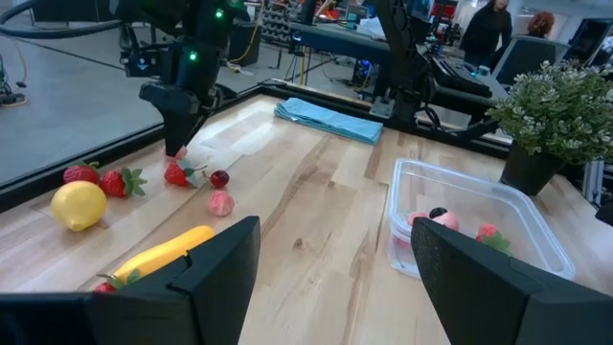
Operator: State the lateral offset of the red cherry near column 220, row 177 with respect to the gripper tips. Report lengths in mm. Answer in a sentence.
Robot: In the left-right direction, the red cherry near column 220, row 177 is displaced from the claw by 128 mm to the left.
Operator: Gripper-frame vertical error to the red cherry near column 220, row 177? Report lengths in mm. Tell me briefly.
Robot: It's 87 mm down in the gripper's frame.
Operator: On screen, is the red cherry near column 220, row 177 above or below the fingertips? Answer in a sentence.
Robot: The red cherry near column 220, row 177 appears above the fingertips in the image.
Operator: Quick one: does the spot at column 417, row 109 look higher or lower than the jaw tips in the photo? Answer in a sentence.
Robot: In the photo, the spot at column 417, row 109 appears higher than the jaw tips.
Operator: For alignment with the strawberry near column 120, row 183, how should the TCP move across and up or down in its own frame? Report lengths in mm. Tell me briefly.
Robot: Shift 230 mm to the left and 75 mm down.
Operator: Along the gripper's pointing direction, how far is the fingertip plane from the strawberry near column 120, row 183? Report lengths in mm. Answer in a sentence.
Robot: The fingertips would come level with the strawberry near column 120, row 183 after a forward move of 234 mm.
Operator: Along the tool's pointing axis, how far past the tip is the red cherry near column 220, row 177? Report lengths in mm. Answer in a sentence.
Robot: The axial distance from the jaws to the red cherry near column 220, row 177 is 287 mm.
